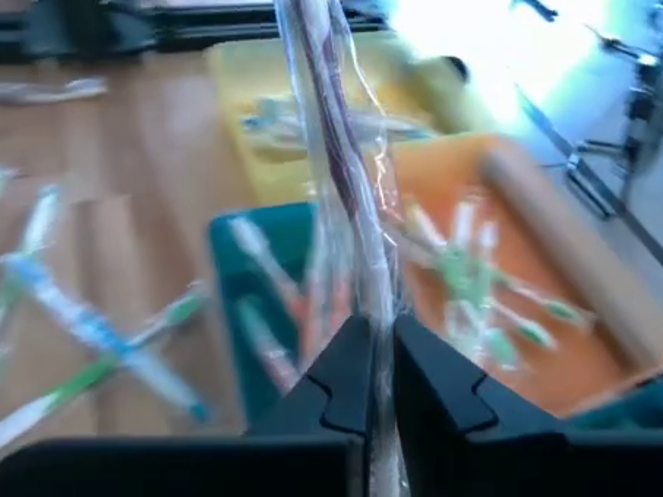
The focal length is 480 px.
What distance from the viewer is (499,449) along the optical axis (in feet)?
0.157

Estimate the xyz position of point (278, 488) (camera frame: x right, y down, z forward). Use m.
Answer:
(-0.004, 0.018, 0.035)

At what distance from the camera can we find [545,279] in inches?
17.23

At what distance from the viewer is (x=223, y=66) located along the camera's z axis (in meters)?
0.500

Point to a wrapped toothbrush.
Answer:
(334, 164)

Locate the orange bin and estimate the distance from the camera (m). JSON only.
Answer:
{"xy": [594, 296], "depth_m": 0.413}

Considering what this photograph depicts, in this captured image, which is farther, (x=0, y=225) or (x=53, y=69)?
(x=53, y=69)

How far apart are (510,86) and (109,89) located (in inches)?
84.36

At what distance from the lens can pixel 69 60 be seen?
52.9 centimetres

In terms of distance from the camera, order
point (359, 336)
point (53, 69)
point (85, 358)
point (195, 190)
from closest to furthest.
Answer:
point (359, 336) → point (85, 358) → point (195, 190) → point (53, 69)

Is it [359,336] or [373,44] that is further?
[373,44]

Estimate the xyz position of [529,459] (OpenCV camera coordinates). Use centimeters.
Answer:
(1.7, 1.9, 4.1)

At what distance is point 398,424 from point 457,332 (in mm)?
303

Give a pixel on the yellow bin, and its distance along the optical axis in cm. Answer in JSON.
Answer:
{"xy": [246, 69], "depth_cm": 51.6}

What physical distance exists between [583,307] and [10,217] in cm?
50.1

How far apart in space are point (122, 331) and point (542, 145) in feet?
6.661

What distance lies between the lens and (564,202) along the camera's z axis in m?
0.431

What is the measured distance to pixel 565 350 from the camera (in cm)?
39.4

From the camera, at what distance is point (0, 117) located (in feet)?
1.539

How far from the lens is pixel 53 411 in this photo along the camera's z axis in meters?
0.314
